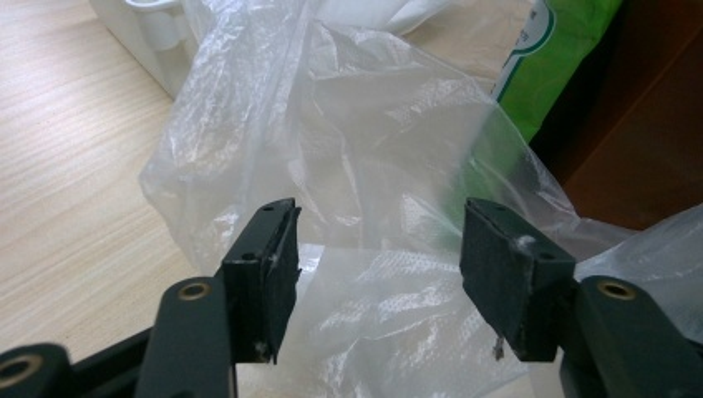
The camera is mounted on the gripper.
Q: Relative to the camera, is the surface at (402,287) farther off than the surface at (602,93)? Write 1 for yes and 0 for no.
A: 1
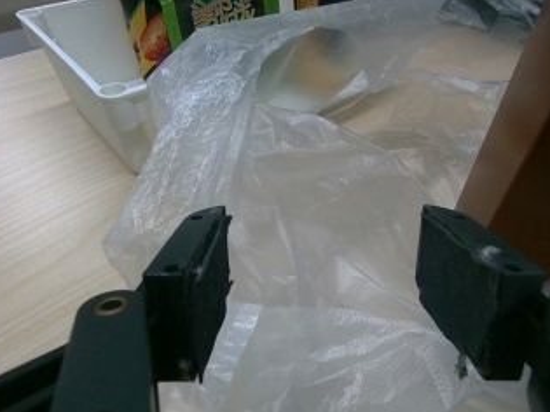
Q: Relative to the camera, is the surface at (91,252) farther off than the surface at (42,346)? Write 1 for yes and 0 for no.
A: 1
